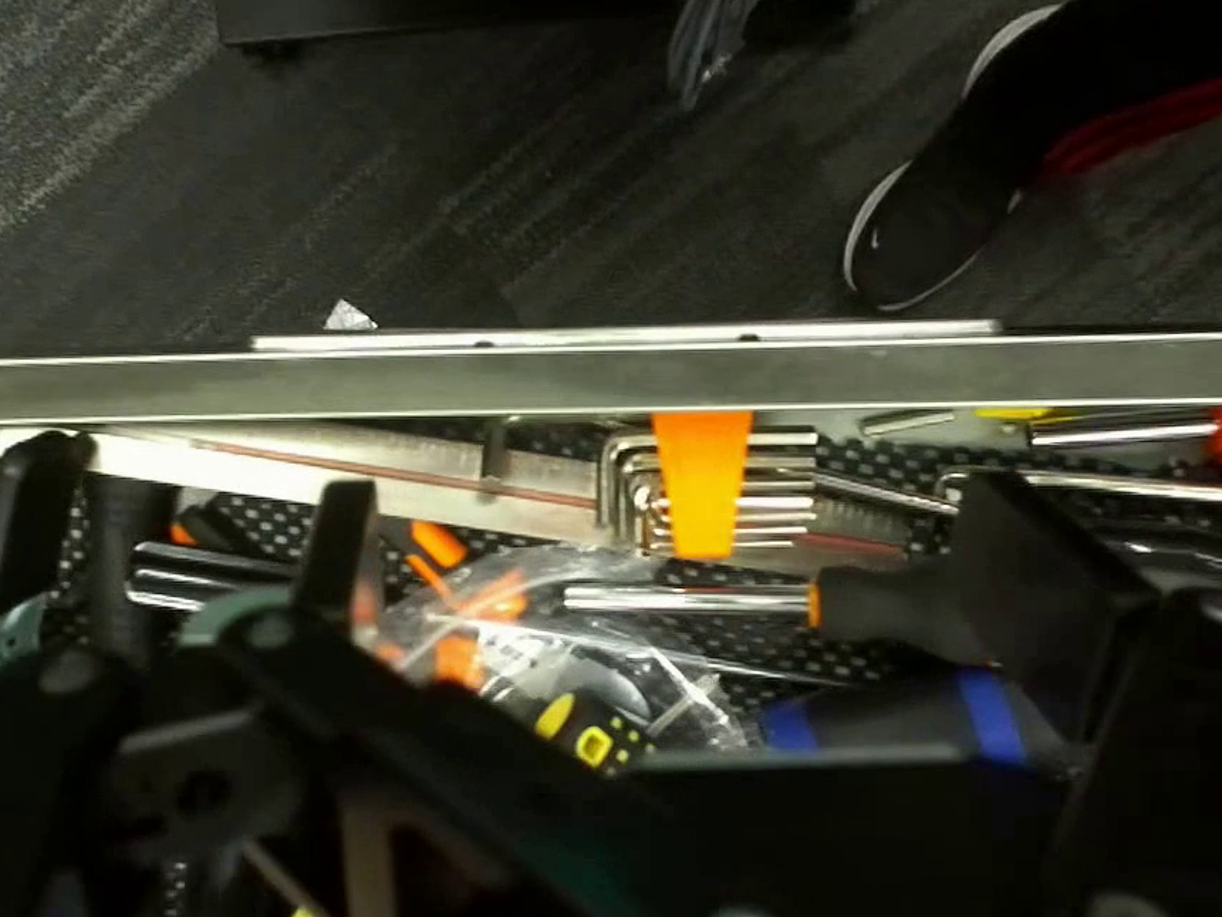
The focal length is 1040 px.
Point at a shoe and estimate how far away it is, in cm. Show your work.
Location: (915, 242)
Edges: (880, 182), (964, 269)
Apparent size = √((964 − 880)² + (269 − 182)²) = 121 px
Actual size ≈ 11.8 cm
Distance = focal length × actual size / apparent size = 1040 × 11.8 / 121 = 101.4 cm
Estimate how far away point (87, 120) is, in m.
1.087
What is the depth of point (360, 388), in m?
0.278
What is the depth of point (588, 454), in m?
0.328
